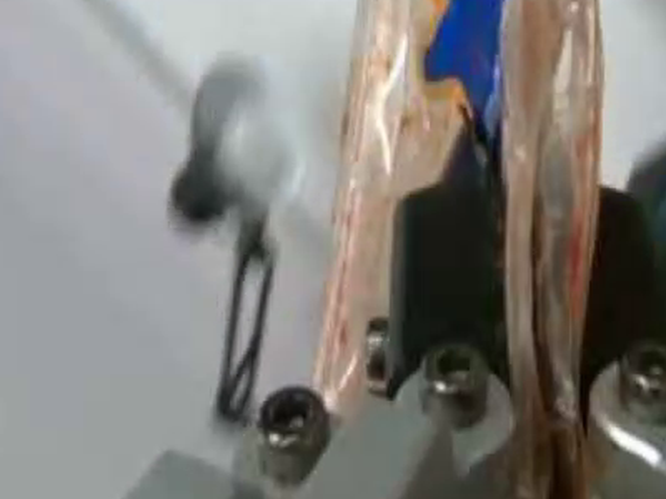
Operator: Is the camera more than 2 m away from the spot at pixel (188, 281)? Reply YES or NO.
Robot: NO.
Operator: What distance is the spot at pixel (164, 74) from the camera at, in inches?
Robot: 43.2
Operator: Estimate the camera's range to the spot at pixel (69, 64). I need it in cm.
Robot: 115.0
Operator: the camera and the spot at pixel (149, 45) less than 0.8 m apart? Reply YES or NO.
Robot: NO.
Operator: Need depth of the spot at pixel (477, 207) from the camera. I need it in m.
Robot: 0.117
